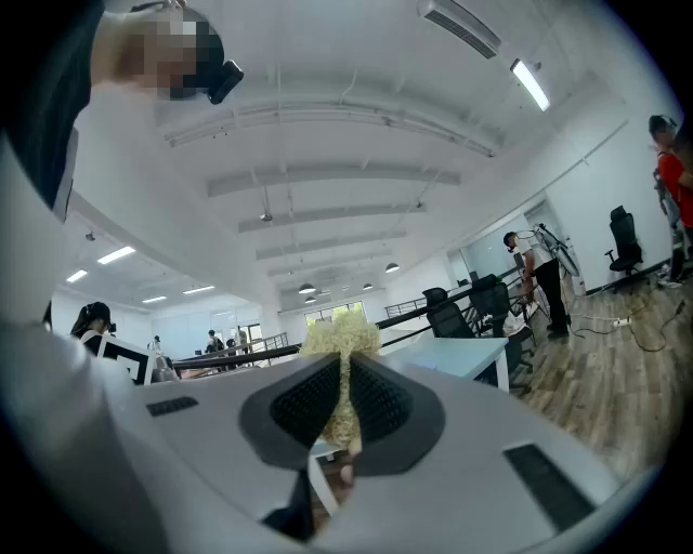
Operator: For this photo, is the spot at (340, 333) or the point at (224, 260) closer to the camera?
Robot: In the depth comparison of the spot at (340, 333) and the point at (224, 260), the closer one is the spot at (340, 333).
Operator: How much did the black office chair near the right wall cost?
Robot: Can't tell from the photo.
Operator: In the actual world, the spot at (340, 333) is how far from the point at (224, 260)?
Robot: The estimated distance from the point at (224, 260) to the spot at (340, 333) is 12.8 ft.
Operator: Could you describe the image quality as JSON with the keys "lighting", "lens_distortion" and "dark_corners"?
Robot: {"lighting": "bright indoor", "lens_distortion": "strong fisheye", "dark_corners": true}
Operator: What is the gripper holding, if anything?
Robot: It is holding a pale yellow, fluffy or rough-textured object between its two dark jaws.
